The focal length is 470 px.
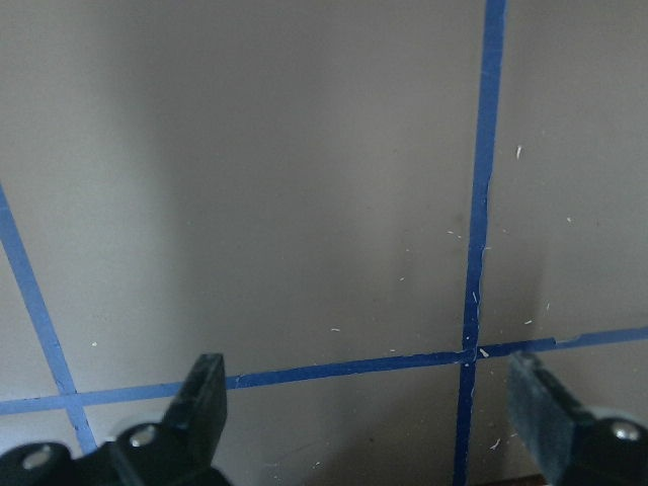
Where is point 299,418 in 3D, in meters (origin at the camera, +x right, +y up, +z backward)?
(-0.021, -0.112, -0.301)

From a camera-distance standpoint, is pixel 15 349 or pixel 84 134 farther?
pixel 15 349

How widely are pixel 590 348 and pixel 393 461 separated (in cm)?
14.9

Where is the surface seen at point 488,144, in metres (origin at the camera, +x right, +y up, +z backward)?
(0.079, 0.049, -0.240)

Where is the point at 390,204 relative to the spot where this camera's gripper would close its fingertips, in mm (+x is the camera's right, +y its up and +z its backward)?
(19, 58, -89)

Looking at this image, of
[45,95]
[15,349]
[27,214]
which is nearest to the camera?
[45,95]

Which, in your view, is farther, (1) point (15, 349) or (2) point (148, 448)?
(1) point (15, 349)

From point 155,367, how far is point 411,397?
0.519 ft

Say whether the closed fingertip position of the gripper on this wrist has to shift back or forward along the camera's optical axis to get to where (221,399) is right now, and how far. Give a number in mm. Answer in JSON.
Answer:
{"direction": "back", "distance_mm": 20}

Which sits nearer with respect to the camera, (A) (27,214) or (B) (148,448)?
(B) (148,448)

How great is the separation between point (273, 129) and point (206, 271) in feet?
0.279

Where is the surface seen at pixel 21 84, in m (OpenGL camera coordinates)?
(-0.138, 0.070, -0.209)

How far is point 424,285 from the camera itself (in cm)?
27.0

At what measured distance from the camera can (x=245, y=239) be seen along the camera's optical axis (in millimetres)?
249

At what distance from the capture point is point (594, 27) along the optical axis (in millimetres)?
222

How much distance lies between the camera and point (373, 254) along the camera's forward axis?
0.849ft

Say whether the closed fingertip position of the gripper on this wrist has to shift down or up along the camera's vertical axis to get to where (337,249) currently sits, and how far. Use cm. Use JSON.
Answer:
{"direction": "up", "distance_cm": 3.4}

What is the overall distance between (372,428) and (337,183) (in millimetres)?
169

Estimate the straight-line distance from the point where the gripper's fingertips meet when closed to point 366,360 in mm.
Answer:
133

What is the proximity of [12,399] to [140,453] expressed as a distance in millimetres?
242

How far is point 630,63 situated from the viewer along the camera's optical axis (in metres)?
0.229

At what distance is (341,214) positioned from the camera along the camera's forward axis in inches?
9.76

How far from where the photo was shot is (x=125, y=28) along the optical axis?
204mm

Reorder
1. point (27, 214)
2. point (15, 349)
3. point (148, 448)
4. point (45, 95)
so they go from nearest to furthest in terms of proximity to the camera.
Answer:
point (148, 448)
point (45, 95)
point (27, 214)
point (15, 349)

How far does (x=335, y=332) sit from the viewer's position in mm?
277

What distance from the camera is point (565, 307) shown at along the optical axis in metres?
0.285

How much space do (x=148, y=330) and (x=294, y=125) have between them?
14.1 centimetres
